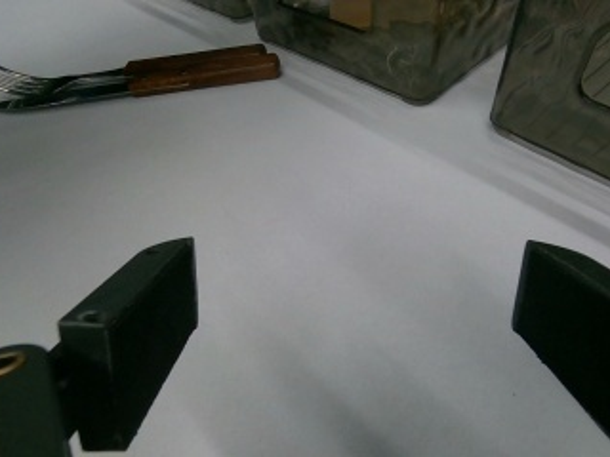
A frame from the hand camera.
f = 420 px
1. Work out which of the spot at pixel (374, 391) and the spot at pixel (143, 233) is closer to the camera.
The spot at pixel (374, 391).
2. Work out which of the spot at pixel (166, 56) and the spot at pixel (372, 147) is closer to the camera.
The spot at pixel (372, 147).
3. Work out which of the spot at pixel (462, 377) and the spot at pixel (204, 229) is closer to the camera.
The spot at pixel (462, 377).
